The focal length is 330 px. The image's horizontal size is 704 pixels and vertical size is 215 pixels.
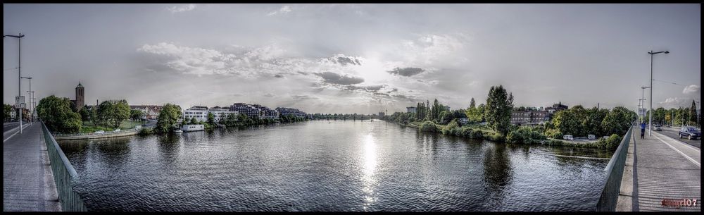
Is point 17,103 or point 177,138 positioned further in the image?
point 177,138

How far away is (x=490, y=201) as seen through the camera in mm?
21062

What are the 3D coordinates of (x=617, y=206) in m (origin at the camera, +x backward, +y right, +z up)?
(-9.76, 7.95, -2.98)

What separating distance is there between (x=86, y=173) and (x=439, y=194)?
29983 millimetres

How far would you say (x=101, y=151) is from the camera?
41250 mm

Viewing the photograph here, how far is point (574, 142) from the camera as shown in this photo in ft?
154

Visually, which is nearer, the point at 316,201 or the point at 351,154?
the point at 316,201

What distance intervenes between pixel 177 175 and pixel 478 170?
26.6 m

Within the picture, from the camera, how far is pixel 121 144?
160 feet

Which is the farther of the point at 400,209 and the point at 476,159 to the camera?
the point at 476,159

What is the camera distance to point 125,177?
26.8 m

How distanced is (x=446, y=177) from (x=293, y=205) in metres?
13.5

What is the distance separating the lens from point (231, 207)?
64.4 feet

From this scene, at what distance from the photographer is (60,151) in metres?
13.1

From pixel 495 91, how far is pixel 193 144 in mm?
51306

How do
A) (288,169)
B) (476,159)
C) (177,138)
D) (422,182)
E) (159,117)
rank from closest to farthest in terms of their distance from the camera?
(422,182) < (288,169) < (476,159) < (177,138) < (159,117)

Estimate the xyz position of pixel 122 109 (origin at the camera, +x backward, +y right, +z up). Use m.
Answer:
(-71.62, -50.47, -0.47)

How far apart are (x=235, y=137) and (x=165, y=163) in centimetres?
3004

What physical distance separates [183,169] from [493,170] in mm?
28873

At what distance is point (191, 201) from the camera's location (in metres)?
20.6

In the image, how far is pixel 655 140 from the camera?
26469mm

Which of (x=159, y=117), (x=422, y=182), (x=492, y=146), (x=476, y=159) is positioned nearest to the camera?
(x=422, y=182)

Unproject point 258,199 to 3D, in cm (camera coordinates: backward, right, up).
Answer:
(-2116, -607, -595)
